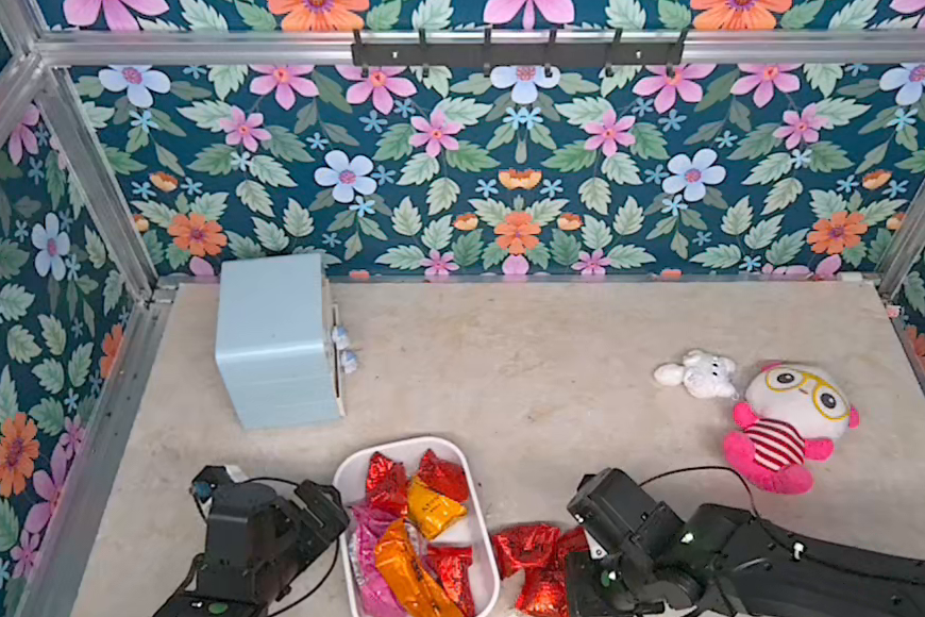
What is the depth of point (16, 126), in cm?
94.6
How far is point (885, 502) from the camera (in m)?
0.993
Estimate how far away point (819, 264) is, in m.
1.253
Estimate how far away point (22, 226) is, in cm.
97.0
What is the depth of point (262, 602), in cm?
67.8
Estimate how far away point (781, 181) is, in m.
1.129
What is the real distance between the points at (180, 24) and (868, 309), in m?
1.050
